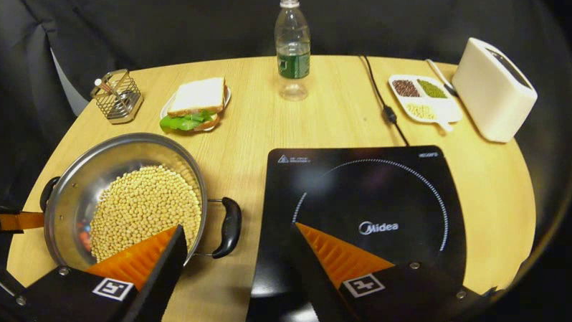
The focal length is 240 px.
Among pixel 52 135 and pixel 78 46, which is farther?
pixel 52 135

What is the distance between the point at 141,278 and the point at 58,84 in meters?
1.111

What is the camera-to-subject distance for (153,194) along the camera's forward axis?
0.266 m

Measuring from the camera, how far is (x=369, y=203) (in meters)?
0.240

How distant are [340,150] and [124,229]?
29.6cm

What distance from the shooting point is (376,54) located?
560 mm

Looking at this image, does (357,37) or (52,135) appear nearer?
(357,37)

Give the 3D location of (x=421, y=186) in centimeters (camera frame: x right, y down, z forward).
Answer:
(16.2, 3.4, 24.3)

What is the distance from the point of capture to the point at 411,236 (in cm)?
20.5

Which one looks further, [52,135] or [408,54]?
[52,135]

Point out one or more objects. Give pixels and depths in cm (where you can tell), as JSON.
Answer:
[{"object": "pot", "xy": [117, 145], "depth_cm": 26.3}, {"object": "plate", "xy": [227, 100]}, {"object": "black induction cooktop", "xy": [369, 211], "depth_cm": 23.2}, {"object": "water bottle", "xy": [292, 46]}, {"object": "wire utensil holder", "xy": [118, 97]}, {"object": "white toaster", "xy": [493, 90]}]

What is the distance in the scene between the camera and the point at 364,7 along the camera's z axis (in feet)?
1.459

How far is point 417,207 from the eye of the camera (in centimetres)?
22.6

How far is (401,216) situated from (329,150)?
0.126 m

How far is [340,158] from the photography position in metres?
0.283

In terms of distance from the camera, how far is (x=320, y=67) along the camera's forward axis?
50.2 cm

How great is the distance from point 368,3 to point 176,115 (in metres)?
0.537

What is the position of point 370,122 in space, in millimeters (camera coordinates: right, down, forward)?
(146, -69, 377)
